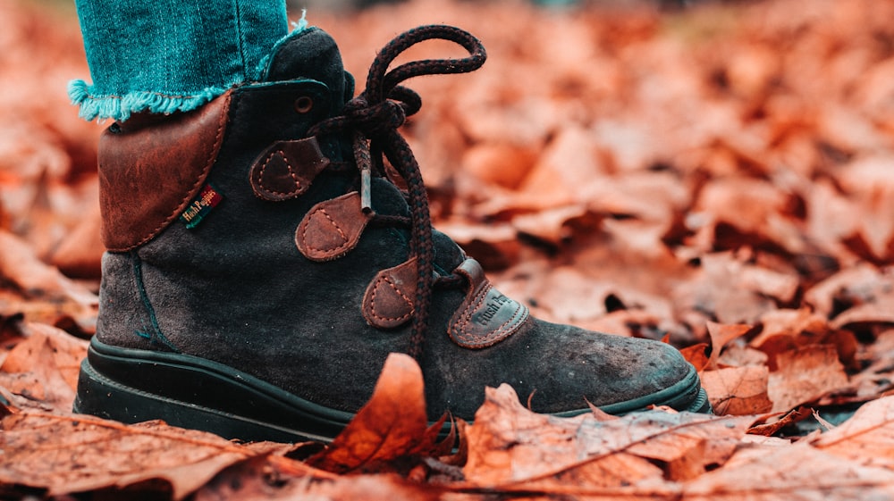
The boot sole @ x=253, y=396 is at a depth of 57 centimeters.
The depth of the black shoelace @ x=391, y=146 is 60 centimeters.
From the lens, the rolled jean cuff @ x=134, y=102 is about 56 centimeters away.
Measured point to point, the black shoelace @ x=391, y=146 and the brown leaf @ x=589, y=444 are 17 centimeters apart.
